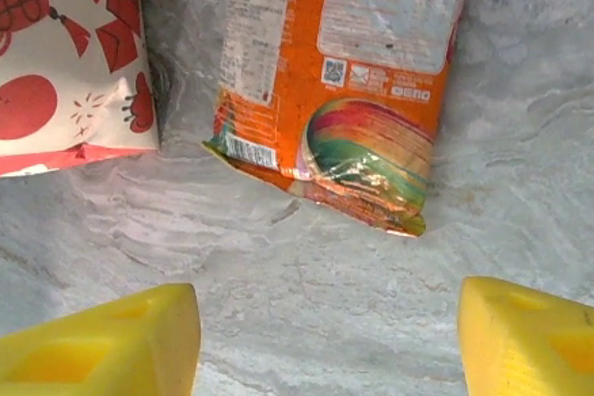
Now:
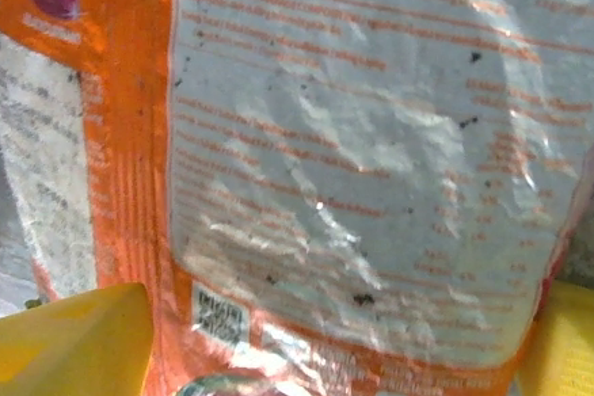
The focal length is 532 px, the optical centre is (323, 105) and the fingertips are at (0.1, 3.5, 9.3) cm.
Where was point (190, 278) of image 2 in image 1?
[323, 56]
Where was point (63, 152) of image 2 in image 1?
[271, 20]
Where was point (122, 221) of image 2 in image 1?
[296, 41]
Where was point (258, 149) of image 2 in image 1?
out of view
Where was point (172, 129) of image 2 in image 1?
out of view
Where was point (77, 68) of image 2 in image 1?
out of view
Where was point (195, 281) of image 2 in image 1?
[326, 57]
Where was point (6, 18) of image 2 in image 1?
out of view
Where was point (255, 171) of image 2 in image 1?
[356, 4]
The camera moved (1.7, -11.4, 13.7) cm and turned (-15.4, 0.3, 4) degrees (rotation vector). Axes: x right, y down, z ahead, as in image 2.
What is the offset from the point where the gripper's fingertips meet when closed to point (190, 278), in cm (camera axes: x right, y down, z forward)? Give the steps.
Same point in image 1: (323, 56)
Lens distortion: small
Corrected for the turn = (323, 56) rotated by (15.4, -0.3, -4) degrees = (311, -95)
Shift in y = -95 - 278 = -373 px
Pixels from centre = -95 - 105 = -200 px
Depth = (focal length * move down - pixels from centre * move ahead) / shift = (532 * (-11.4) - (-200) * 13.7) / (-373) = (-6064.8 - (-2740)) / (-373) = -3324.8 / (-373) = 8.9 cm
Right of the camera = (x - centre x) * depth / focal length = (190 - 323) * 8.9 / 532 = -2.2 cm
Down from the camera = (y - centre y) * depth / focal length = (278 - 105) * 8.9 / 532 = 2.9 cm
Offset = (right, down, depth) - fingertips = (-2.2, 2.9, 8.9) - (0.1, 3.5, 9.3) = (-2.3, -0.6, -0.4) cm
Between the fingers? maybe
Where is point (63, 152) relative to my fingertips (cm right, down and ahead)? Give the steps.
Same point in image 1: (271, 20)
Lens distortion: small
Corrected for the turn = (271, 20) rotated by (15.4, -0.3, -4) degrees = (252, -133)
Shift in y = -133 - 152 = -285 px
Pixels from centre = -133 - 105 = -238 px
Depth = (focal length * move down - pixels from centre * move ahead) / shift = (532 * (-11.4) - (-238) * 13.7) / (-285) = (-6064.8 - (-3260.6)) / (-285) = -2804.2 / (-285) = 9.8 cm
Right of the camera = (x - centre x) * depth / focal length = (63 - 323) * 9.8 / 532 = -4.8 cm
Down from the camera = (y - centre y) * depth / focal length = (152 - 105) * 9.8 / 532 = 0.9 cm
Offset = (right, down, depth) - fingertips = (-4.8, 0.9, 9.8) - (0.1, 3.5, 9.3) = (-4.9, -2.6, 0.5) cm
Between the fingers? no
